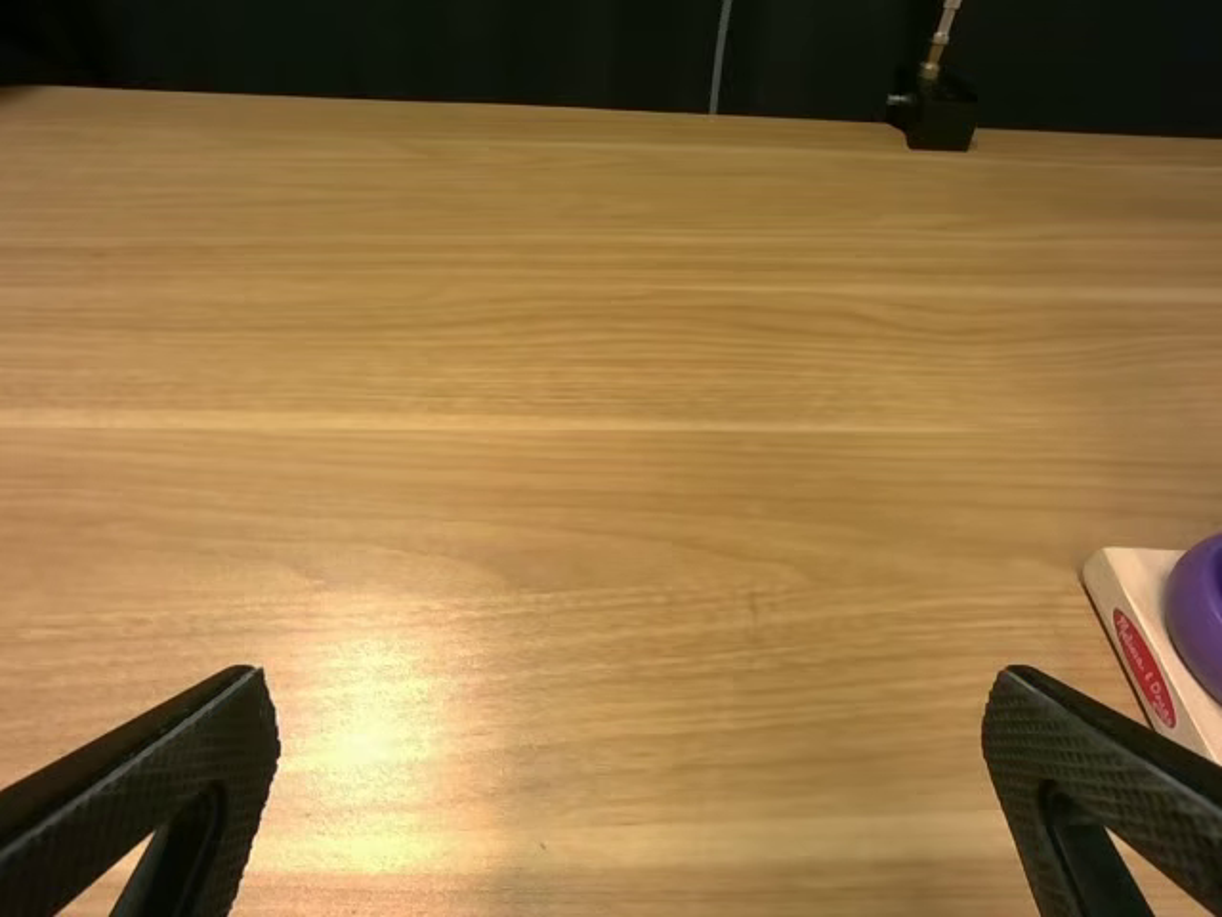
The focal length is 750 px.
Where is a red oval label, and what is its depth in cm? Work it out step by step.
Location: (1148, 677)
Edge pixels: (1114, 610), (1172, 726)
Apparent size = √((1172 - 1114)² + (726 - 610)²) = 130 px
Real size ≈ 3.8 cm
Depth = focal length × real size / apparent size = 750 × 3.8 / 130 = 21.9 cm
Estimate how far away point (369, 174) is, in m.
0.463
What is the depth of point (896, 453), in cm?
30.8
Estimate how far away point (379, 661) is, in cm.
22.7
